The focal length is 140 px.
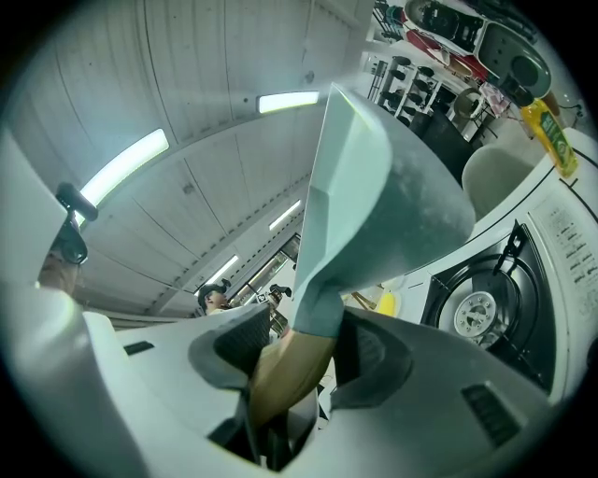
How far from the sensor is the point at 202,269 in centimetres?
230.8

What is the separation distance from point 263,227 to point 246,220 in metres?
0.744

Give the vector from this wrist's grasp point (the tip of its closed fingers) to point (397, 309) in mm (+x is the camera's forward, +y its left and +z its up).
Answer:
(253, -316, -167)

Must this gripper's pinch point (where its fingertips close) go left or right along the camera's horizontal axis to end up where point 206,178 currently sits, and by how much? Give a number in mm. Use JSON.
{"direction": "left", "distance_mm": 1198}

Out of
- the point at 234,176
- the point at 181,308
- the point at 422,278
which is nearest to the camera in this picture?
the point at 422,278

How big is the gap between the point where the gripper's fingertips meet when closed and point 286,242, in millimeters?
4566

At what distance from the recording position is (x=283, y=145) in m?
2.282

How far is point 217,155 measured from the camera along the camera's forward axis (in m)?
1.488

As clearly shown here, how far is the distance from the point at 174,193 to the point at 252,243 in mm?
2461

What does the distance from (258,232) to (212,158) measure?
2.279 m

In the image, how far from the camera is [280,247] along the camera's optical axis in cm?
456.3

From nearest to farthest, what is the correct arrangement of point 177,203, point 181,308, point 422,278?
point 422,278, point 177,203, point 181,308

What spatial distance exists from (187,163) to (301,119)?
81.03 inches

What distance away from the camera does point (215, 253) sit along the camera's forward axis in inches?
96.60

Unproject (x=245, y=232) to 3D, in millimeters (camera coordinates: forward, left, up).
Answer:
(2790, 1094, 128)

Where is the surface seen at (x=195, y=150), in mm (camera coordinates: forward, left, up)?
(1073, 1014, 875)

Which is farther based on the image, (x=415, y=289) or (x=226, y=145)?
(x=226, y=145)

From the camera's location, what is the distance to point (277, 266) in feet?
14.287

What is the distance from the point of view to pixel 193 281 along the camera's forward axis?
98.23 inches

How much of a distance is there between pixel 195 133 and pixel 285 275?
393.2cm

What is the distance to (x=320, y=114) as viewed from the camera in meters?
2.360

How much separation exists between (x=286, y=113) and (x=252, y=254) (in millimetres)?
3558

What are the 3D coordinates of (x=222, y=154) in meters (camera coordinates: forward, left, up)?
(1.543, 0.983, 1.103)

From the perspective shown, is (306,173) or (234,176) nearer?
(234,176)

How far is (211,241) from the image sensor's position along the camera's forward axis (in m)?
2.366

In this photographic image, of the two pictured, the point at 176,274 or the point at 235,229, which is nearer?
the point at 176,274

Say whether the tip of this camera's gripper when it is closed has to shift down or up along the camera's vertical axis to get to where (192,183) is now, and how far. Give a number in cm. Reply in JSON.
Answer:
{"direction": "up", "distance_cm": 74.9}
